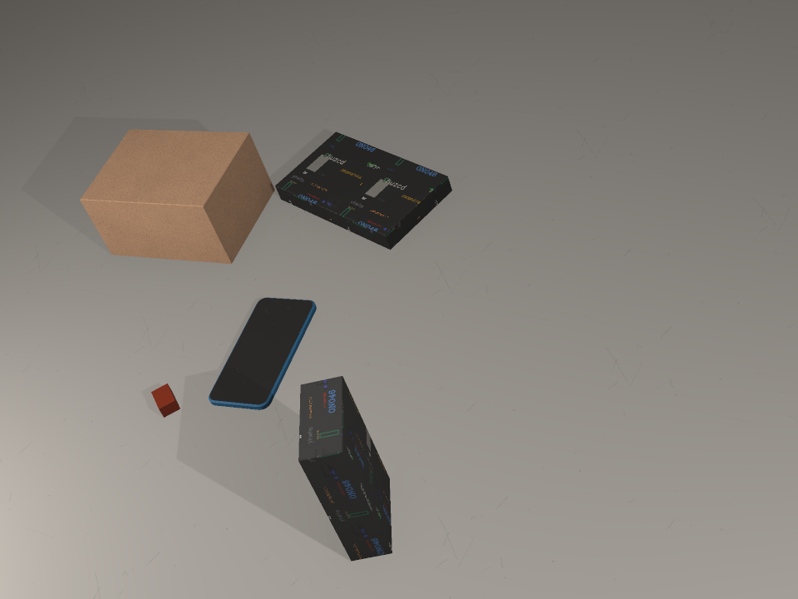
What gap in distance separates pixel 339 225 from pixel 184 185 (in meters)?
0.19

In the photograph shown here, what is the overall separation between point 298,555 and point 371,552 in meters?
0.08

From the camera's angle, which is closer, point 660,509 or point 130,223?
point 660,509

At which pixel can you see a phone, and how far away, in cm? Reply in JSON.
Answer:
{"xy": [263, 353], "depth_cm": 151.4}

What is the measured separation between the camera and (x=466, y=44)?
183.0cm

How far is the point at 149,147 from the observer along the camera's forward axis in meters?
1.70

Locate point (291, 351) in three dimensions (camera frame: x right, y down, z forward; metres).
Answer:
(-0.117, 0.057, 1.505)

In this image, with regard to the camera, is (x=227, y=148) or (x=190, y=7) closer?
(x=227, y=148)

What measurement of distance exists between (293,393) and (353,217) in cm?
24.5

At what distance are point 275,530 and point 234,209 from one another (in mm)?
451

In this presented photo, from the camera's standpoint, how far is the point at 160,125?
1.90m

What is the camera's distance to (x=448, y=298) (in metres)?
1.51

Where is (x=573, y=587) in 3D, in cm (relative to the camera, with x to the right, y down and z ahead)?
(15.4, 25.3, 121.3)

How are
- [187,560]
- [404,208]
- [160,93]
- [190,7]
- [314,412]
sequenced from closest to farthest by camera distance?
[314,412]
[187,560]
[404,208]
[160,93]
[190,7]

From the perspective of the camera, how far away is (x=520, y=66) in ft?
5.79

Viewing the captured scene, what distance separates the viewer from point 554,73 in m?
1.73

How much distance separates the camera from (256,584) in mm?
1310

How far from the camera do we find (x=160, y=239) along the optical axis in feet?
5.45
